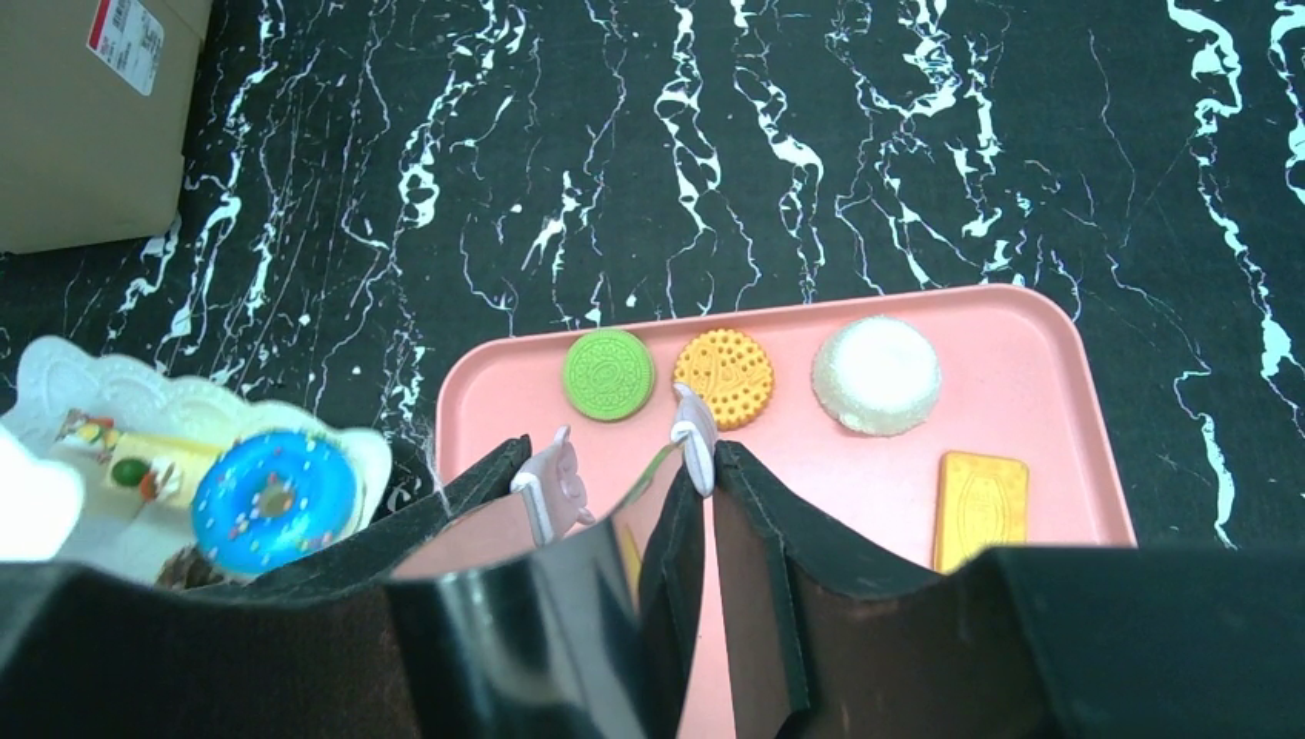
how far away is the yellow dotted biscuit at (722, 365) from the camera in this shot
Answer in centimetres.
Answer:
~32.1 cm.
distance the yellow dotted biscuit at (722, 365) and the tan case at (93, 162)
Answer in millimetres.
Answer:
~345 mm.
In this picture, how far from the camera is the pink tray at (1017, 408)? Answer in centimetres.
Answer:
~30.5 cm.
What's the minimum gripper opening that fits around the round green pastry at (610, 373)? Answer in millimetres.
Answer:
~45 mm.
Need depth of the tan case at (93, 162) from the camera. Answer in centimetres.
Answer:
~34.6 cm.
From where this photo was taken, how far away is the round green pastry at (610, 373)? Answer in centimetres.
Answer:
~32.5 cm.
